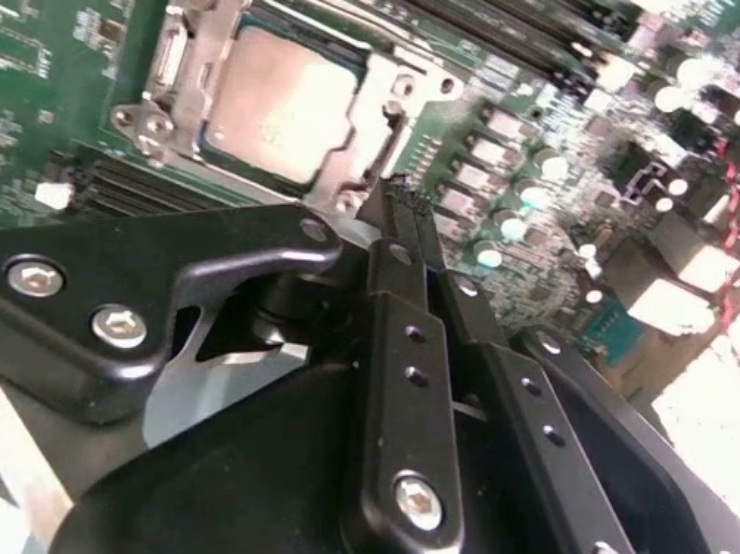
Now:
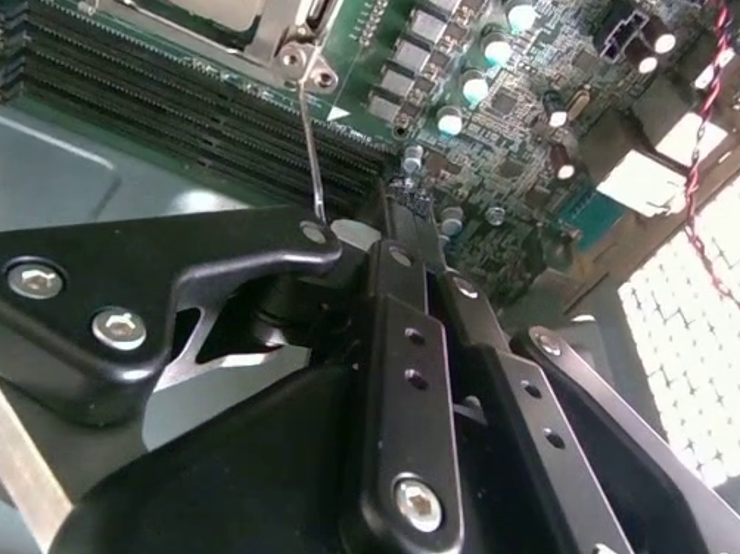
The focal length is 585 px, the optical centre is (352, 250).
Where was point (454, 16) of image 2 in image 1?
[493, 167]
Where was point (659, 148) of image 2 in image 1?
[682, 276]
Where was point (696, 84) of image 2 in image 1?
[706, 219]
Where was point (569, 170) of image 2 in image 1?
[597, 295]
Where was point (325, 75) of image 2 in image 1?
hidden
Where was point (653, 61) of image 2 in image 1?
[668, 201]
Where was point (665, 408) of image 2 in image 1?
hidden
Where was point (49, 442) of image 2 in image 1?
on the gripper
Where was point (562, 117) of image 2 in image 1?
[591, 249]
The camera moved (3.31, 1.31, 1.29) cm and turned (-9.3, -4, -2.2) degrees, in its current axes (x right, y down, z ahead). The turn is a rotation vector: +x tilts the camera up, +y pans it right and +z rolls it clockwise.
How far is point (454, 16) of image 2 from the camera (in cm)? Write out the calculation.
In image 1: (493, 167)
Lens distortion: small
With the camera's turn undone = (493, 167) rotated by (9.3, 4, 2.2) degrees = (548, 71)
Disparity in x = 548 - 454 = 94 px
Pixels from centre = 548 - 352 = 196 px
Depth = (focal length · move right - pixels from centre · move ahead) / disparity = (585 · 3.31 - 196 · 1.29) / 94 = (1936.35 - 252.84) / 94 = 1683.51 / 94 = 17.9 cm
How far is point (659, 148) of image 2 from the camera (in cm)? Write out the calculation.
In image 1: (682, 276)
Lens distortion: small
With the camera's turn undone = (682, 276) rotated by (9.3, 4, 2.2) degrees = (740, 194)
Disparity in x = 740 - 659 = 81 px
Pixels from centre = 740 - 352 = 388 px
Depth = (focal length · move right - pixels from centre · move ahead) / disparity = (585 · 3.31 - 388 · 1.29) / 81 = (1936.35 - 500.52) / 81 = 1435.83 / 81 = 17.7 cm
